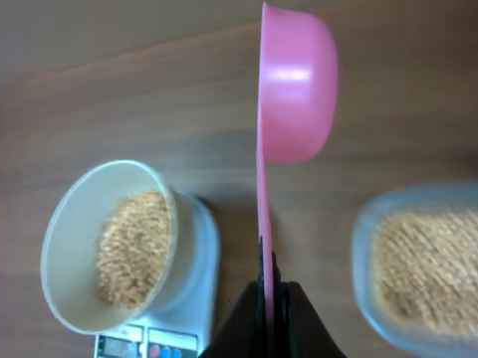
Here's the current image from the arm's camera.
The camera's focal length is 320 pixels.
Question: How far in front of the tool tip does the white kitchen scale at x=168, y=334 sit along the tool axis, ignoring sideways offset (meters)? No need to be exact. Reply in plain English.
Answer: The gripper's remaining advance to be level with the white kitchen scale at x=168, y=334 is 0.17 m.

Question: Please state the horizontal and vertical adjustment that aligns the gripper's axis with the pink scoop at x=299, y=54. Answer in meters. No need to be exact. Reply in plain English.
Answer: In the gripper's frame, pointing the fingers straight at the pink scoop at x=299, y=54 calls for a shift of 0.01 m to the right and 0.06 m up.

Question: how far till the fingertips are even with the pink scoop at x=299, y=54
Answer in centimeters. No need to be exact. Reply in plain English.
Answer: The along-axis distance from the fingertips to the pink scoop at x=299, y=54 works out to 4 cm.

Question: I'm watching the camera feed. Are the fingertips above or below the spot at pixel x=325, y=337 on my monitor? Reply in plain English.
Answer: The fingertips appear above the spot at pixel x=325, y=337 in the shot.

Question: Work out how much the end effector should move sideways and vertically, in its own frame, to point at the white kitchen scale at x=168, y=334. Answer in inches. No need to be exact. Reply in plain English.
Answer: The alignment correction needed for the white kitchen scale at x=168, y=334 in the gripper frame is 5 in to the left and 9 in down.

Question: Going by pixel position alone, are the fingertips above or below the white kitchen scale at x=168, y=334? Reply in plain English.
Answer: The fingertips appear above the white kitchen scale at x=168, y=334 in the image.

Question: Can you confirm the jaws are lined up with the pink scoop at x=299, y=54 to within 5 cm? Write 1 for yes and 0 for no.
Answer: 0

